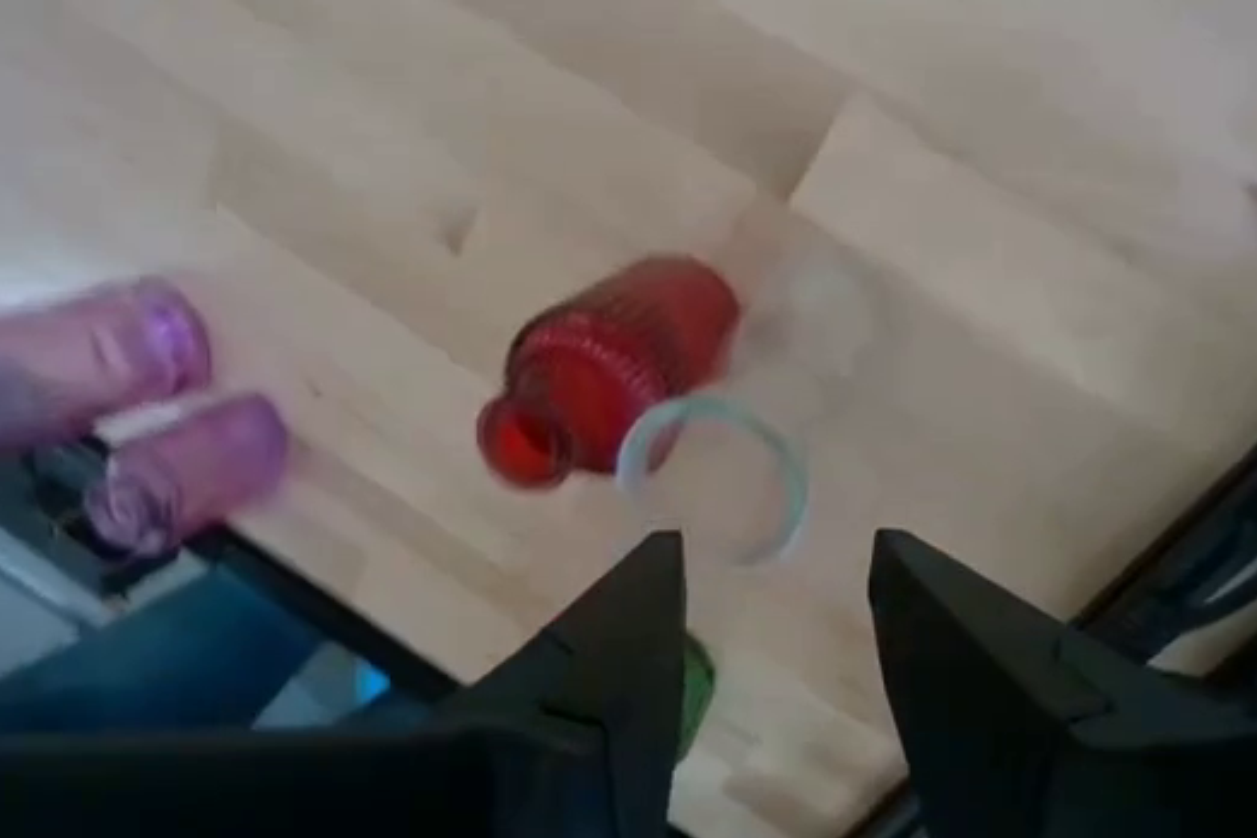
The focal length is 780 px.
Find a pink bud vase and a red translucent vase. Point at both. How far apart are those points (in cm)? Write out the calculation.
Pink bud vase: pixel (201, 468), depth ≈ 36.4 cm
Red translucent vase: pixel (624, 347), depth ≈ 23.2 cm
Difference across the image ≈ 21.9 cm
Depth difference = 36.4 - 23.2 = 13.2 cm
Total distance = √(difference across the image² + depth difference²) = √(21.9² + 13.2²) = 25.6 cm
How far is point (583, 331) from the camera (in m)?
0.231
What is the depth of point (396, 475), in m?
0.403
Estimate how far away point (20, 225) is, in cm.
41.7
